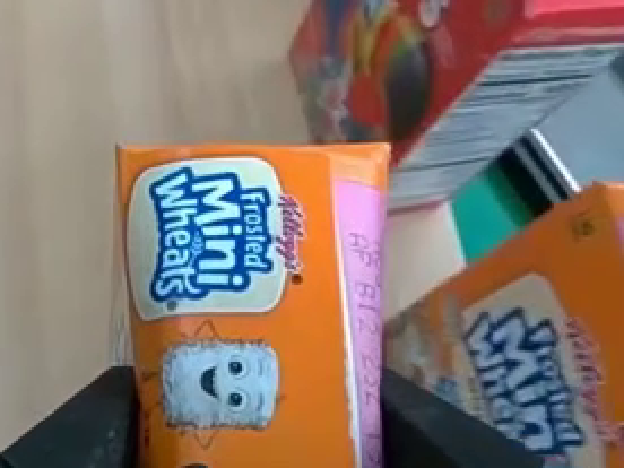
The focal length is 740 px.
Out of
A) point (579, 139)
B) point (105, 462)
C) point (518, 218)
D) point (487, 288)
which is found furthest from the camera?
point (579, 139)

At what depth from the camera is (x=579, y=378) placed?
0.16m

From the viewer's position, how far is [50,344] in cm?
22.2

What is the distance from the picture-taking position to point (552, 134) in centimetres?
158.3

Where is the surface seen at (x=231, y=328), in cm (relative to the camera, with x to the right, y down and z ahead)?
(-1.0, 1.1, 8.8)

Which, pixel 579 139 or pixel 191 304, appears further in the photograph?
pixel 579 139

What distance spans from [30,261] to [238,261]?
0.16 meters

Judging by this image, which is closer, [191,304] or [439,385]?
[191,304]

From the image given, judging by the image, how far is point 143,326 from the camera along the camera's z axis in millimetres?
90

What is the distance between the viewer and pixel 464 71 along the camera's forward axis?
18.6 cm

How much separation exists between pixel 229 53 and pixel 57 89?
0.07m

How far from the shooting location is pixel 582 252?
0.512ft

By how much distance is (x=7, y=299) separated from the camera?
0.22m

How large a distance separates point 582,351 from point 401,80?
92 mm

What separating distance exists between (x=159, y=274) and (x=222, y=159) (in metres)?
0.02

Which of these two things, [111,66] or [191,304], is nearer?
[191,304]

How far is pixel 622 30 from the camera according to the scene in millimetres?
183

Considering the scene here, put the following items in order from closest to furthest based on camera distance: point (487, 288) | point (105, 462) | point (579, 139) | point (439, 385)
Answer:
point (105, 462) → point (487, 288) → point (439, 385) → point (579, 139)

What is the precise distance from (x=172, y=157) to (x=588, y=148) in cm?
160.7

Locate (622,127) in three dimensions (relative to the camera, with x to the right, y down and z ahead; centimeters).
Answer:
(62.3, -21.3, 163.6)

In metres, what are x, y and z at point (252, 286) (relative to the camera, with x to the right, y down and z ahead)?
(-0.008, 0.006, 0.091)

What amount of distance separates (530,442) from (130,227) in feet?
0.38

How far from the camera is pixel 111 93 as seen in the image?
0.26 meters
